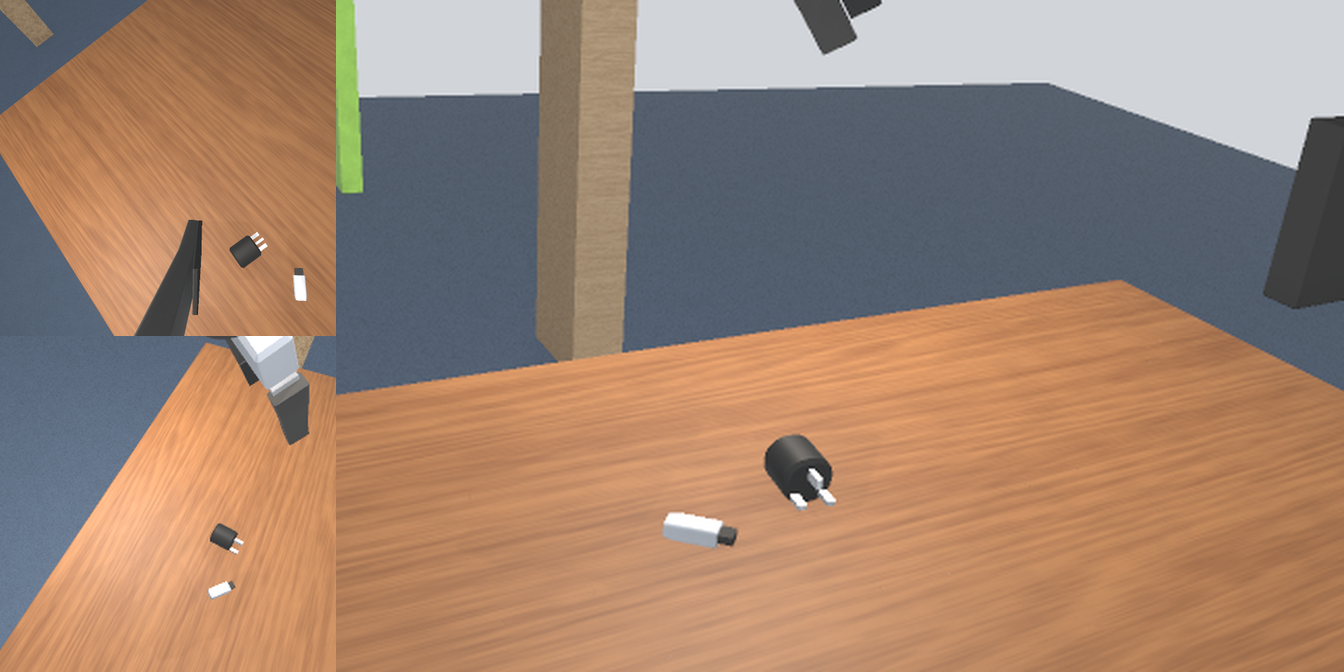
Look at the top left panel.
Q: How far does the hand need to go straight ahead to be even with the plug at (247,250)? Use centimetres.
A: 24.8
